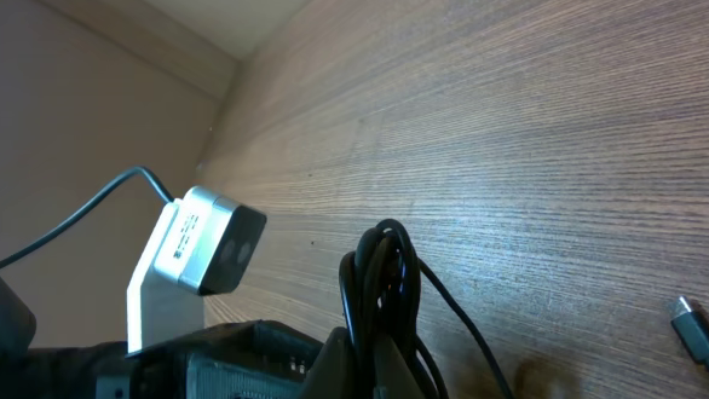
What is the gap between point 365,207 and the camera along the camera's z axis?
0.323 m

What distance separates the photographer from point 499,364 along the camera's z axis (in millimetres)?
189

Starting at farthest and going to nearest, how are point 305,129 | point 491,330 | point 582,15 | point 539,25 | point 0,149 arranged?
point 0,149 → point 305,129 → point 539,25 → point 582,15 → point 491,330

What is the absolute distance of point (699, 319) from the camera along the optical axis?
0.445ft

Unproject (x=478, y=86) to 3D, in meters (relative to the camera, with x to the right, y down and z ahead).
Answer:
(0.087, -0.079, 0.273)

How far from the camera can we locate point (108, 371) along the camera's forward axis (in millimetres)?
133

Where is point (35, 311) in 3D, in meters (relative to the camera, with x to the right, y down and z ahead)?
(-0.577, 0.203, 0.714)

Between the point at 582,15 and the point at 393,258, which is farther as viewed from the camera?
the point at 582,15

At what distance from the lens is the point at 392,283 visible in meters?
0.109

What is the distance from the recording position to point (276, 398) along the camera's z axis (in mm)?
137

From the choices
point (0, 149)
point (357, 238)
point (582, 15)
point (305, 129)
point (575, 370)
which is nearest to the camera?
point (575, 370)

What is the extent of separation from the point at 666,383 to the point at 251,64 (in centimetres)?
84.2

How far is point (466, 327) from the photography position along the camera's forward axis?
0.210 m

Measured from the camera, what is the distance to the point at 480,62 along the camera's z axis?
0.918ft

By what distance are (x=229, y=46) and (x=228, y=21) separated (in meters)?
0.095

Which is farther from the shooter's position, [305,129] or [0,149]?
[0,149]

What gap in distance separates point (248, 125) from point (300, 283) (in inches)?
15.90

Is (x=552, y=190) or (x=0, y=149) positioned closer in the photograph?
(x=552, y=190)

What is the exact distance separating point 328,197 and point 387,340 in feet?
0.978

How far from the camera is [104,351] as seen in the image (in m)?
0.174

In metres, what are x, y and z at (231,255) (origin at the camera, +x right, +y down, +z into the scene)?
(-0.054, 0.025, 0.175)

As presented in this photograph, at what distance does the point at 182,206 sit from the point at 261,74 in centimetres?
61.7

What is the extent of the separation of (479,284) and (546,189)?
6.2 cm
